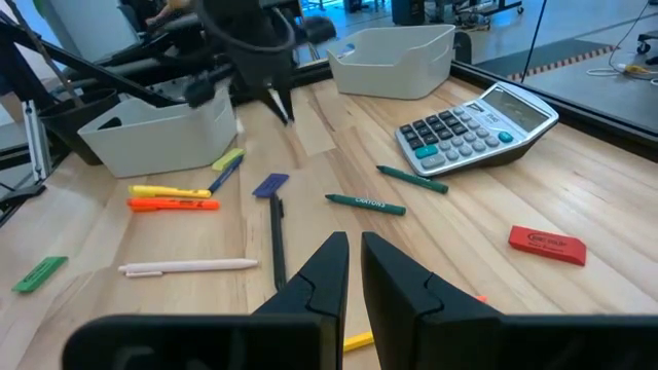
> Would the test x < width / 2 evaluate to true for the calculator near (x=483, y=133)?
no
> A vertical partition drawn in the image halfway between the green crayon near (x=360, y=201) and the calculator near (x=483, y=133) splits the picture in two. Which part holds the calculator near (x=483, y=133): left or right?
right
